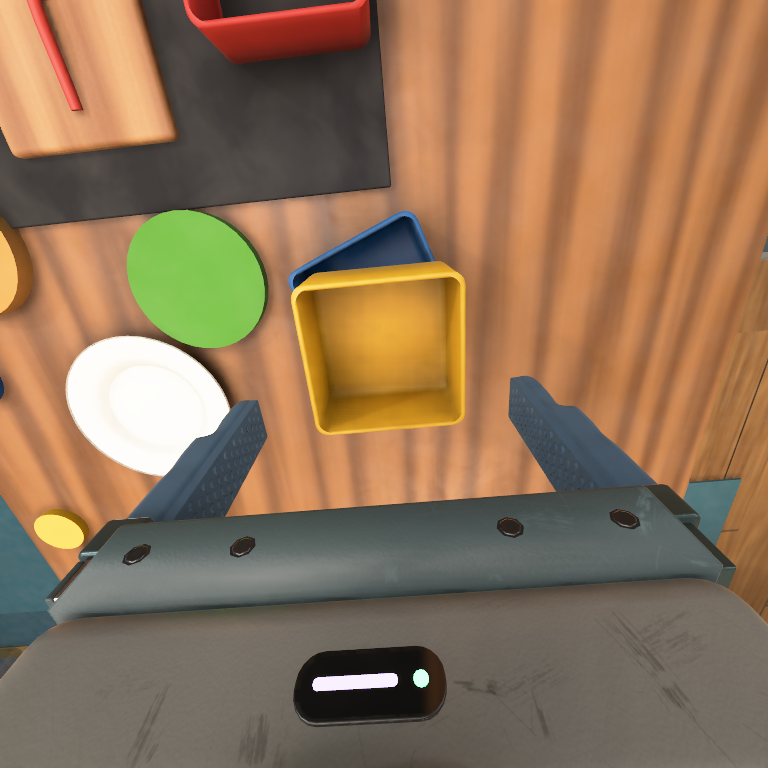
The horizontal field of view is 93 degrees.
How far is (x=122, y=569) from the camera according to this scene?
0.067 meters

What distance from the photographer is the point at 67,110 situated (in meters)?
0.225

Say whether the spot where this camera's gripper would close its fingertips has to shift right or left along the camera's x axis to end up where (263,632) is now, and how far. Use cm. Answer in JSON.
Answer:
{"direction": "left", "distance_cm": 1.8}

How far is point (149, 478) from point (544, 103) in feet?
1.475

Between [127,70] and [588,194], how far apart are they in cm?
30.6

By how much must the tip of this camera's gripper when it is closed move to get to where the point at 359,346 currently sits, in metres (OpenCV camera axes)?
(-0.017, -0.036, 0.082)

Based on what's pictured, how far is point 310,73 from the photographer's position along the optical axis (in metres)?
0.223

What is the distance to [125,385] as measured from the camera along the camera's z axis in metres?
0.309

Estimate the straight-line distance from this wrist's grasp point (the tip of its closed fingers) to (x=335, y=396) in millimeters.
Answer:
102

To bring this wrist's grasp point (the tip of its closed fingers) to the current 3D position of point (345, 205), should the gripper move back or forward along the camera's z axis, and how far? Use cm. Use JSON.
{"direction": "forward", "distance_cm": 9.4}

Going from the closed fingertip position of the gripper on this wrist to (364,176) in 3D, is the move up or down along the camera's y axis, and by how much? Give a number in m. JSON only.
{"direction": "up", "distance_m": 0.152}

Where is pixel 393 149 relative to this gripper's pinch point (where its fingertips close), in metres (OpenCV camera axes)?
(0.006, -0.169, 0.080)

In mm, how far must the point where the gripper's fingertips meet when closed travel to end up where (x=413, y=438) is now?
183

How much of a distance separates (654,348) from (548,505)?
12.17 inches

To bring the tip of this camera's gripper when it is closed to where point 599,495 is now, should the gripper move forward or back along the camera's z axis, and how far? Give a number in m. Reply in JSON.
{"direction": "back", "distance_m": 0.092}

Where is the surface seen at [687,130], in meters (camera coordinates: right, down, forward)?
(0.202, -0.169, 0.241)

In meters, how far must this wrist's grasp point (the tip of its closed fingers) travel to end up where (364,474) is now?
0.209

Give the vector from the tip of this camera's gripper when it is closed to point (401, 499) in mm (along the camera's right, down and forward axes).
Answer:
(18, 107, 207)

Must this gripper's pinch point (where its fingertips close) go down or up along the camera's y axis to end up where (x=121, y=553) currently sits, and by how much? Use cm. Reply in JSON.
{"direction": "down", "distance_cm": 2.2}

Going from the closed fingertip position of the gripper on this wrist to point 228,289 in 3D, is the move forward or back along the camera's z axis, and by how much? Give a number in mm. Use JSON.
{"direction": "forward", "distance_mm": 108}
